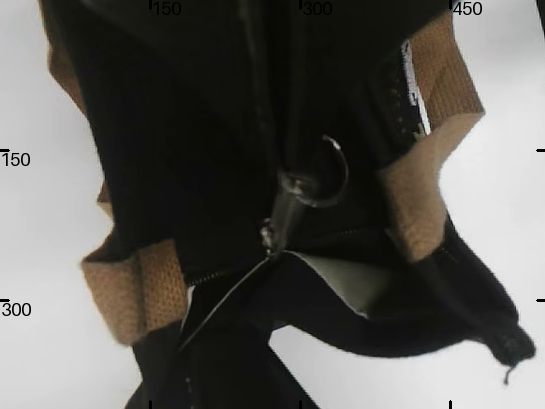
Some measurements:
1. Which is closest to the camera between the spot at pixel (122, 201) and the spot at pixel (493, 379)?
spot at pixel (122, 201)
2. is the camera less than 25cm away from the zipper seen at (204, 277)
Yep
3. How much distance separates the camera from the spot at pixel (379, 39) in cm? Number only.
6.7
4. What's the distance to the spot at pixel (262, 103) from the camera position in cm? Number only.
8.7
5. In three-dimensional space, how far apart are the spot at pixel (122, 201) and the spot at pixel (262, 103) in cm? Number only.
5.5
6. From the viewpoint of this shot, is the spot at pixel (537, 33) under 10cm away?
Nope
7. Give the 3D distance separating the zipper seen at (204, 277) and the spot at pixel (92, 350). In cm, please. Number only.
23.6
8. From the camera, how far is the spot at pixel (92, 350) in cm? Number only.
32.3
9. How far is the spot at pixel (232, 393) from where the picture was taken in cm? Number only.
11.0
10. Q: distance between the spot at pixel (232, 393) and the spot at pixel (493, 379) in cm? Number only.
27.5
